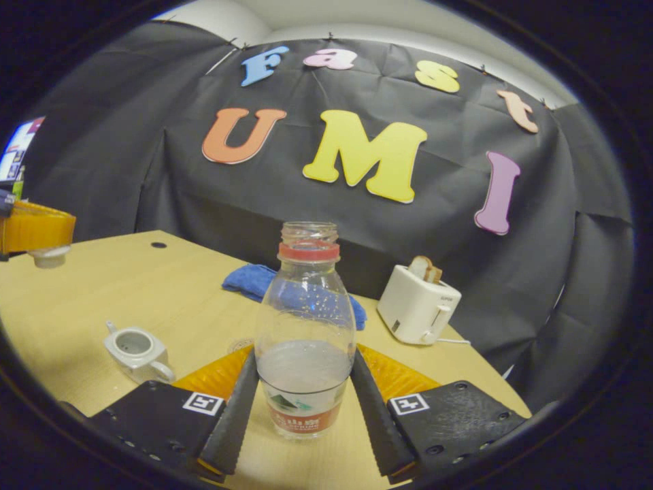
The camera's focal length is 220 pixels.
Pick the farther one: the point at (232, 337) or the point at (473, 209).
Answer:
the point at (473, 209)
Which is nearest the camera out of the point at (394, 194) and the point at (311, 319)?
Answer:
the point at (311, 319)
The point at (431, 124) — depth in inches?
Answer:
23.2 inches
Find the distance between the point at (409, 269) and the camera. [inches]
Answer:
23.4 inches
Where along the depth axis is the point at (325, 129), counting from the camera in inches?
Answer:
26.6 inches
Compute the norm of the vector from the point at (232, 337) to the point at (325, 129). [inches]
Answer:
29.5 inches
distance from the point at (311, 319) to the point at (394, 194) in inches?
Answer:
24.0 inches
